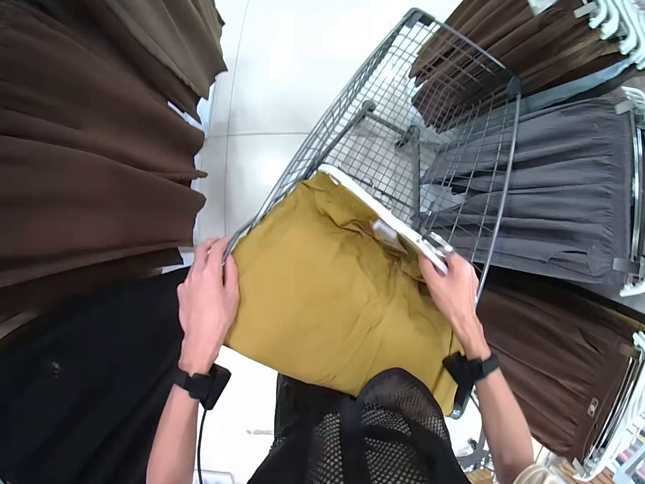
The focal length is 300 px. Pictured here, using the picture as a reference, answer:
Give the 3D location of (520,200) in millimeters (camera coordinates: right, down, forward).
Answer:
(447, -106, 575)

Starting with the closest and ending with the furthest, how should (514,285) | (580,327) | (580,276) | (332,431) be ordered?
(332,431) → (580,276) → (580,327) → (514,285)

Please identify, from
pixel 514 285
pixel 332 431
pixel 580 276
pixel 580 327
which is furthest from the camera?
pixel 514 285

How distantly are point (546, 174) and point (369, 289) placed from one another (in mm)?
458

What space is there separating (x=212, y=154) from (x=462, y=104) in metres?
1.027

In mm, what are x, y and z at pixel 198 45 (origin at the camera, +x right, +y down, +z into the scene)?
(-347, -542, 642)

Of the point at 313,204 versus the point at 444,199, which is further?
the point at 444,199

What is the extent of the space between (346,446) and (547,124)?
702mm

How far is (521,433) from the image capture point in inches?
11.34

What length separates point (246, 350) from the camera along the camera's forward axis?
1.263 feet

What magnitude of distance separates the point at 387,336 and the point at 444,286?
0.114 meters

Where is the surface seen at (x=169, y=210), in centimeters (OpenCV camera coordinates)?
(-32.6, -7.3, 57.7)

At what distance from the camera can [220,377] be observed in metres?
0.374

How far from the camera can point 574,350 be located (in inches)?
17.02

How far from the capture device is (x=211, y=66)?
80.0 cm

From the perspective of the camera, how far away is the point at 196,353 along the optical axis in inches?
13.02

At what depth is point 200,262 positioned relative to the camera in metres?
0.383

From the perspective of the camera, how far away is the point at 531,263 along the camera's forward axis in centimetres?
50.9

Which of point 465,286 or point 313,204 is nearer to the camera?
point 465,286

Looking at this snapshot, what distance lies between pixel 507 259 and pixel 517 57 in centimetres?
51.1

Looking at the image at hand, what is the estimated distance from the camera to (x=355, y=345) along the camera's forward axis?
0.404 m

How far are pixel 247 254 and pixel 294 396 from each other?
0.284 metres

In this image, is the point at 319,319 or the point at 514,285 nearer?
the point at 319,319
